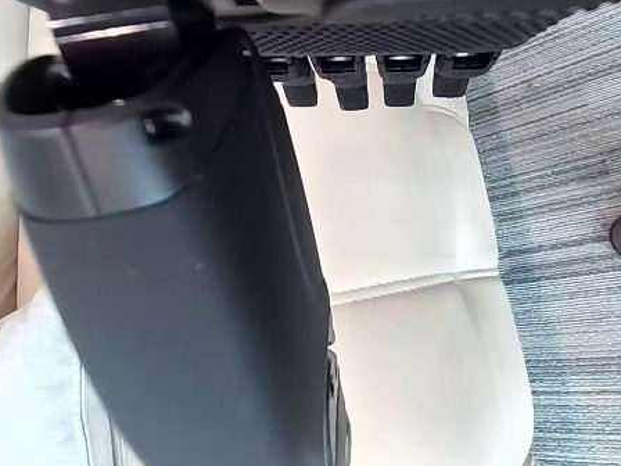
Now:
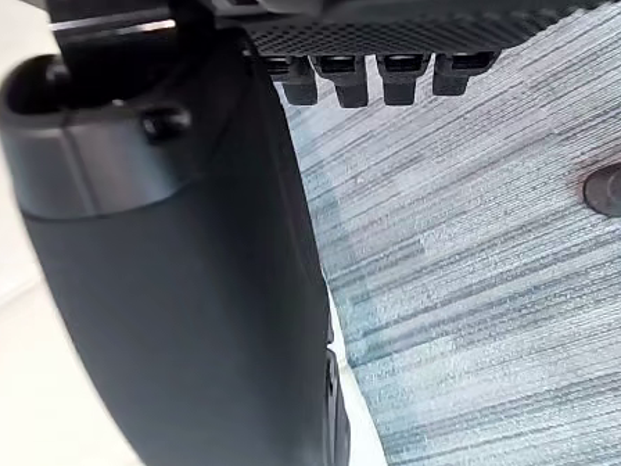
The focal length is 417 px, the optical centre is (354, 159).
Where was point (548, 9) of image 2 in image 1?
on the gripper
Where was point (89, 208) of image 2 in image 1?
on the gripper
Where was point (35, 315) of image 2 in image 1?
hidden
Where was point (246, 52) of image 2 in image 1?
on the gripper
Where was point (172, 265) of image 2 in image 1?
on the gripper
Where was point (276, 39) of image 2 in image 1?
on the gripper
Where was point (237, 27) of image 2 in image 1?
on the gripper
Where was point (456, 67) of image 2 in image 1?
on the gripper
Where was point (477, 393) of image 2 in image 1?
out of view
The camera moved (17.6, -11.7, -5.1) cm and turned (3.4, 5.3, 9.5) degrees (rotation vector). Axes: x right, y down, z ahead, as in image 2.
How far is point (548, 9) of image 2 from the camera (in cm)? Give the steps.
Match in image 1: it moves with the camera, so can't triangulate
Depth by eye ≈ 5.5 cm
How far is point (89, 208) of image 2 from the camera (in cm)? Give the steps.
Match in image 1: it moves with the camera, so can't triangulate
Depth by eye ≈ 4.3 cm
